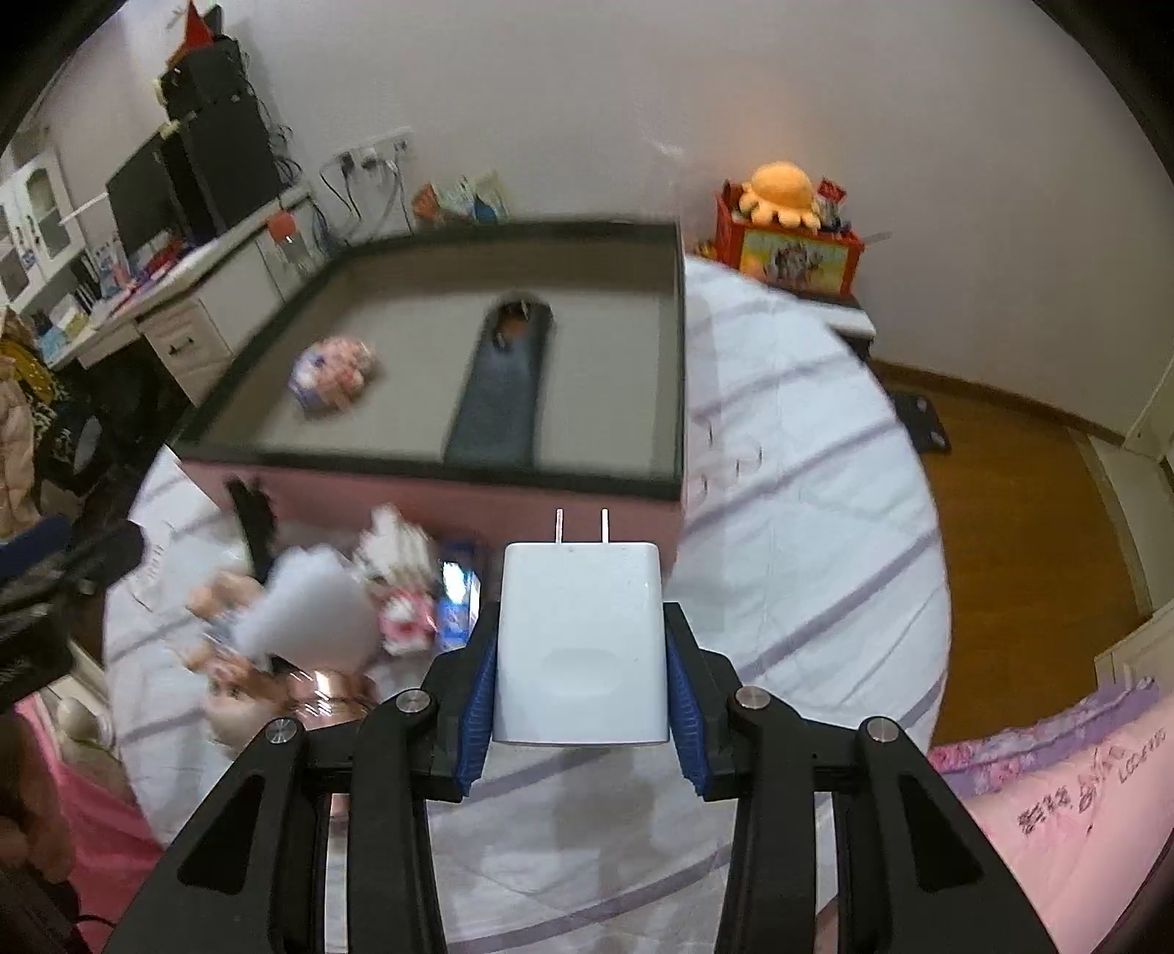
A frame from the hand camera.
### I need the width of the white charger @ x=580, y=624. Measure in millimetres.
38 millimetres.

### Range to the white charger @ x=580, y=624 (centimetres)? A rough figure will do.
10 centimetres.

